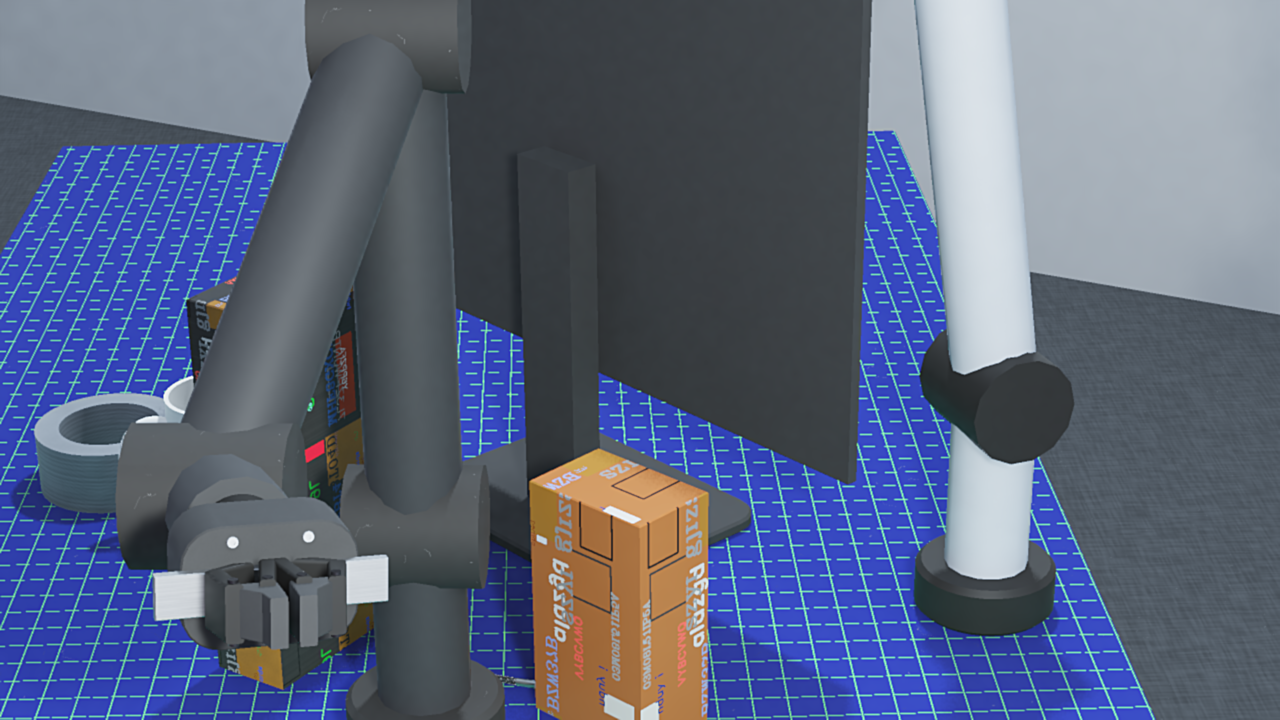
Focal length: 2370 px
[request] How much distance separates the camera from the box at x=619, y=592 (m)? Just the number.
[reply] 1.43
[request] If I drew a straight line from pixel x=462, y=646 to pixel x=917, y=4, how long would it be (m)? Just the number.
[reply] 0.48
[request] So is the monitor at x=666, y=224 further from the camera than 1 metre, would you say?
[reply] Yes.
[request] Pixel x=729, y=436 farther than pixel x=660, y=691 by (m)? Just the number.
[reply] 0.43
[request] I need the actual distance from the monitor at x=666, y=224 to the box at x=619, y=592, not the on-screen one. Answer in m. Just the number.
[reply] 0.29
